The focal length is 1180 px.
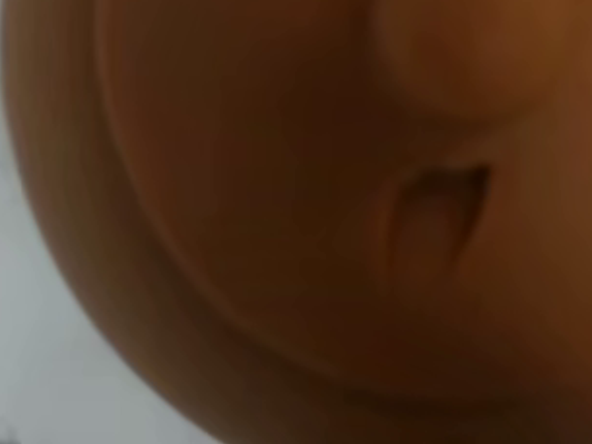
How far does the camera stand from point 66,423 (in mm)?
267

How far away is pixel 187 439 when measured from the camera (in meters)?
0.259

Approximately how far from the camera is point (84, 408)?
0.873ft

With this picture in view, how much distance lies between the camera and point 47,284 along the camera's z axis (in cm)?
27.2

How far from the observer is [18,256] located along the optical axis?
27.5cm

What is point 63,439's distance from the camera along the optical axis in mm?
267

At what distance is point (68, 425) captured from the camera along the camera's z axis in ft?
0.875

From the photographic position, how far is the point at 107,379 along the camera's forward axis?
0.265 meters
